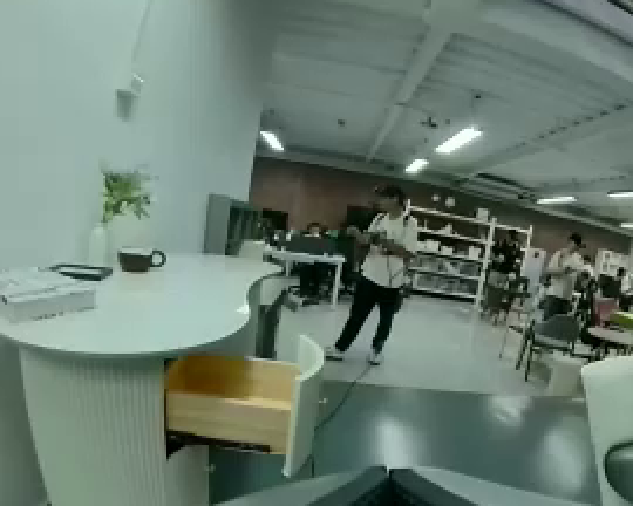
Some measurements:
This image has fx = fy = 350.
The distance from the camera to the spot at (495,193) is 4.763 m.
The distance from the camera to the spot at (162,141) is 1.451 m.
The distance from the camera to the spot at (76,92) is 0.876 m.
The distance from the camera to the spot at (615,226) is 4.214 m.
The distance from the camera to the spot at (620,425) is 0.111 m.
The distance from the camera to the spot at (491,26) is 1.882 m.
